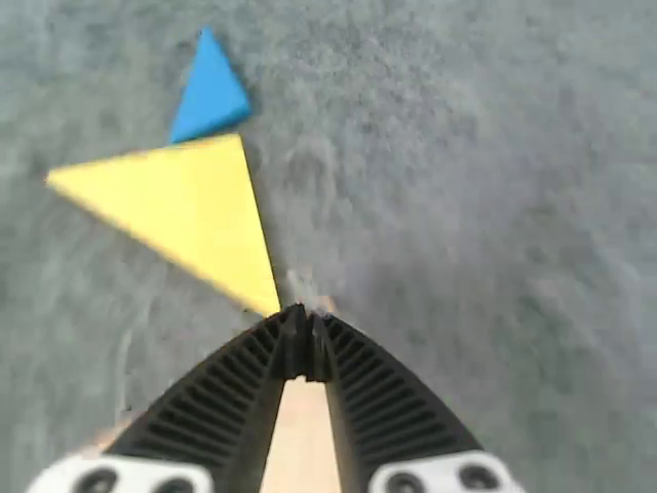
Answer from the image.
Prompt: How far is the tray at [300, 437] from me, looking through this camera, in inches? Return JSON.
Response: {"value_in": 7.1}

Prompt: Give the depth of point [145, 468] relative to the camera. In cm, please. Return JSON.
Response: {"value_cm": 7.2}

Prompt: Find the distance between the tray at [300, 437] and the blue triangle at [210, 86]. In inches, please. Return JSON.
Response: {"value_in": 5.6}

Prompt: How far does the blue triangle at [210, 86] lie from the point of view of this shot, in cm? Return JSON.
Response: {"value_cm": 18.7}

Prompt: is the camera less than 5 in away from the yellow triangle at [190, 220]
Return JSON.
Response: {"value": false}

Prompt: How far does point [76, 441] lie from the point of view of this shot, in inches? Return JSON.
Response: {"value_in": 6.9}

